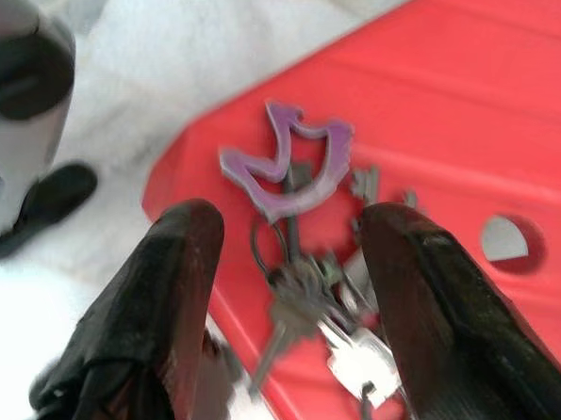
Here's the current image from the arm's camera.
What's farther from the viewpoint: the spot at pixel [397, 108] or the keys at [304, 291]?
the spot at pixel [397, 108]

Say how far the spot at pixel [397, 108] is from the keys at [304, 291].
approximately 9.1 centimeters

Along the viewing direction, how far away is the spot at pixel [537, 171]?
approximately 17.0 centimeters

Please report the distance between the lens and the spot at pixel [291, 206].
approximately 14.5 centimeters

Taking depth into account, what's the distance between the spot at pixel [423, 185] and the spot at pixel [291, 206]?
approximately 6.0 centimeters

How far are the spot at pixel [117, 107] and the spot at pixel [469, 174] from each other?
approximately 57.6 centimeters

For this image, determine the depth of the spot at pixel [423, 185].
approximately 16.2 centimeters

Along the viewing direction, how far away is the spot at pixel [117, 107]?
approximately 60.5 centimeters

